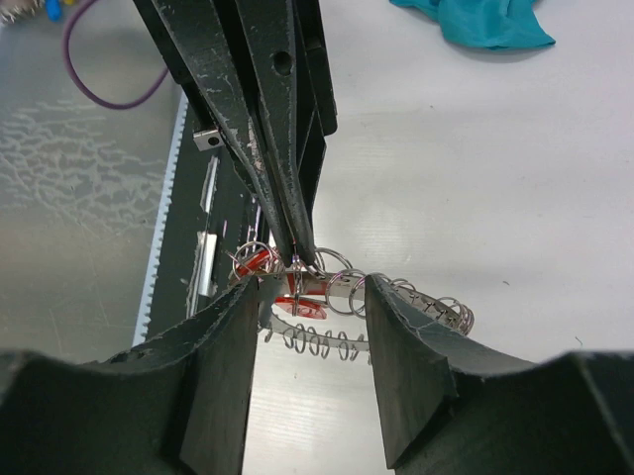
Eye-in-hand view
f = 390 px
> How far is it from the spot at pixel 205,263 over to the spot at pixel 458,272? (Unit: millimetres)
270 millimeters
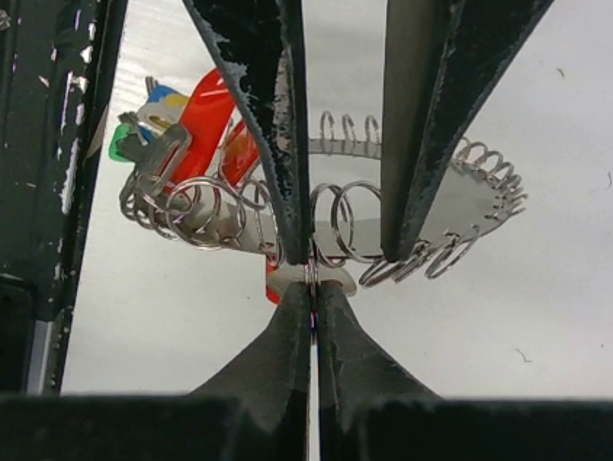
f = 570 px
> How far is it from the spot at pixel 19,173 over to the spot at pixel 600,137? (Unit: millimetres)
350 millimeters
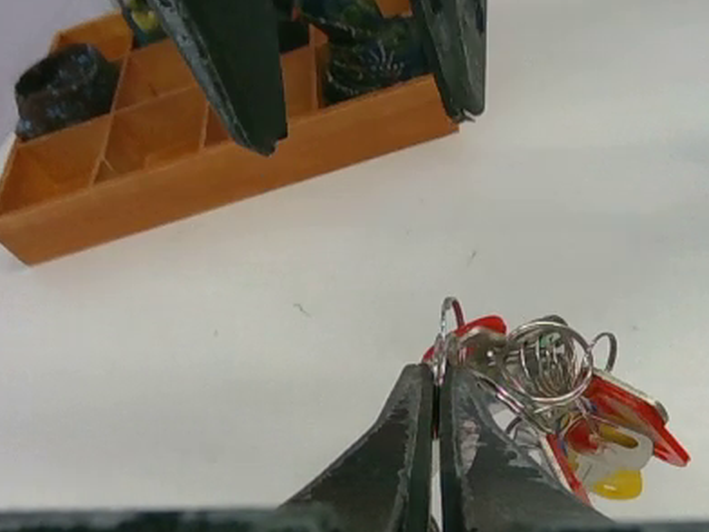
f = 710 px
> How far is it from the spot at pixel 66,105 over to the spot at pixel 552,98? (Unit: millimetres)
372 millimeters
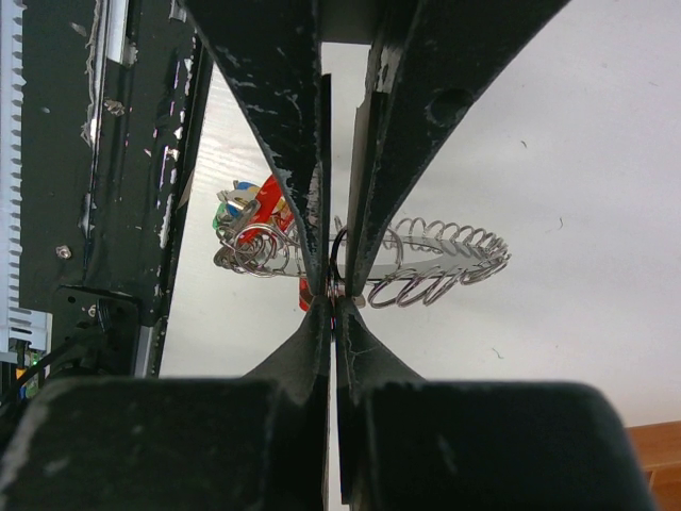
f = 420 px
> How far is it from the spot at pixel 98,245 over to the spot at pixel 62,329? (Unit: millimetres)
88 millimeters
